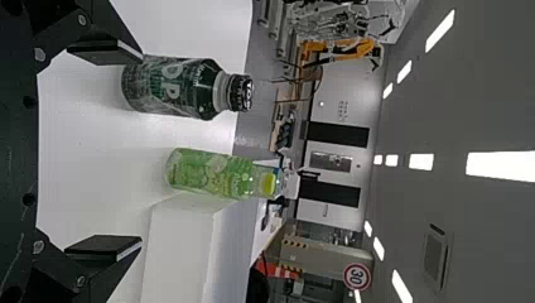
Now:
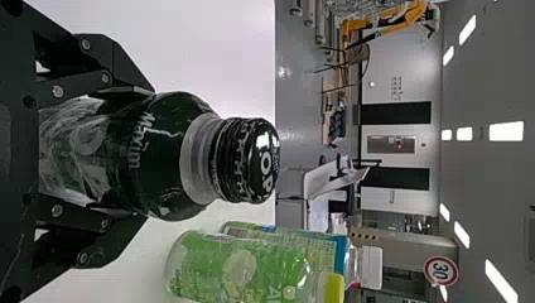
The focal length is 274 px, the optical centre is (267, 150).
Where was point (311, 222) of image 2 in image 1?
hidden
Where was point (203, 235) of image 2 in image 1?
[191, 149]
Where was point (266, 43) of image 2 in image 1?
[243, 41]
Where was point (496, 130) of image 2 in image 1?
[415, 159]
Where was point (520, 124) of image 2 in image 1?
[432, 156]
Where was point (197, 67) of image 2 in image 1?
[201, 44]
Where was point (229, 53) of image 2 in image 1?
[219, 41]
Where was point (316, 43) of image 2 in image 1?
[276, 55]
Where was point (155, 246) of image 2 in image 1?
[164, 147]
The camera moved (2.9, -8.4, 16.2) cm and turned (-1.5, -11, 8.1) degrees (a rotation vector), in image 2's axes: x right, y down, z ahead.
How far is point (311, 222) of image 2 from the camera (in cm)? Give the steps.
Same point in image 1: hidden, so can't triangulate
Depth by eye ≈ 113.1 cm
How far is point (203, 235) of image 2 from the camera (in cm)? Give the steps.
Same point in image 1: (191, 149)
Lens distortion: small
Without the rotation = (191, 149) rotated by (1.5, 11, -8.1) degrees = (245, 149)
Shift in y = 149 − 235 = -86 px
Pixels from centre = 149 − 150 = -1 px
Depth = (focal length × move down − pixels from centre × move ahead) ÷ shift = (274 × (-8.4) − (-1) × 16.2) ÷ (-86) = (-2301.6 − (-16.2)) ÷ (-86) = -2285.4 ÷ (-86) = 26.6 cm
